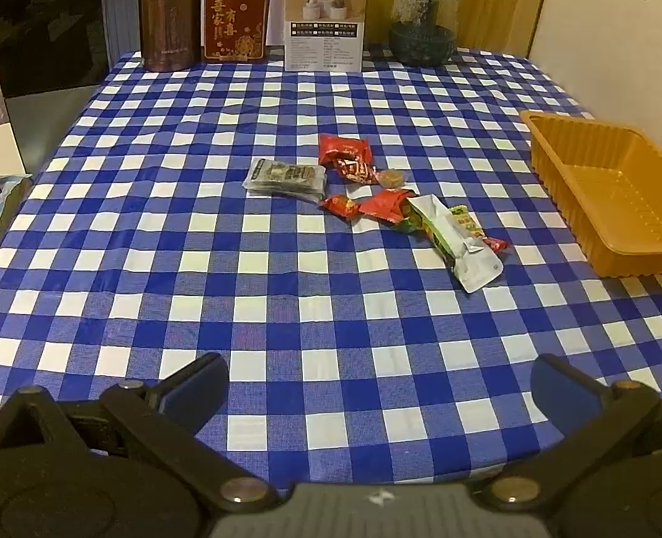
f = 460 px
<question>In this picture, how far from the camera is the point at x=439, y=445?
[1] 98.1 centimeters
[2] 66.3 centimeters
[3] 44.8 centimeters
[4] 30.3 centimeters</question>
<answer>4</answer>
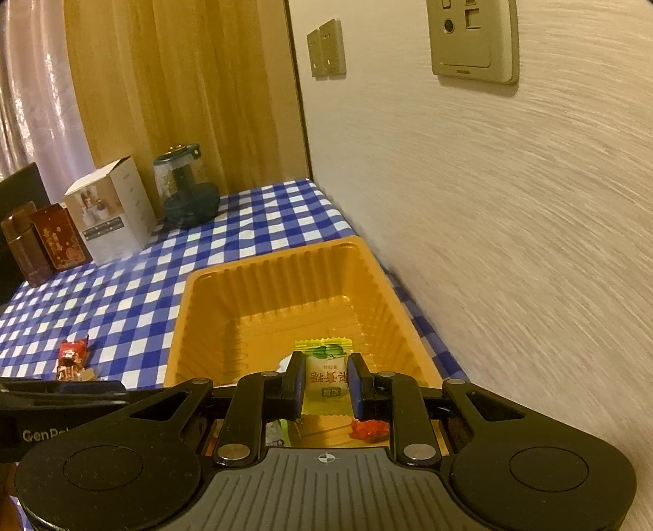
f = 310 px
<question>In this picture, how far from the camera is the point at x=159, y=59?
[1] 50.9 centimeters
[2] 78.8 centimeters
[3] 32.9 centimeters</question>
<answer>1</answer>
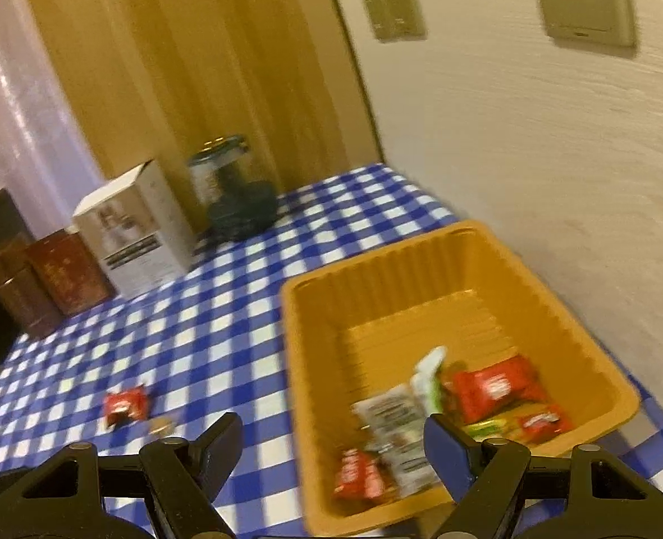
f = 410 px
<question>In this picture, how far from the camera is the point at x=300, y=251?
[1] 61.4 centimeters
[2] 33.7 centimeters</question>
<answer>1</answer>
